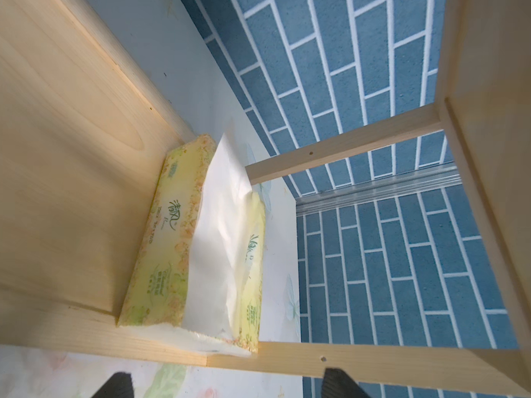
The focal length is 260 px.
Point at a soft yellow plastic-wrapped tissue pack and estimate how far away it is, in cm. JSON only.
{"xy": [155, 303], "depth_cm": 13.5}
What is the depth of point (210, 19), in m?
0.337
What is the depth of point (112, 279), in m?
0.162
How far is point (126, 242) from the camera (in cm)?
17.4
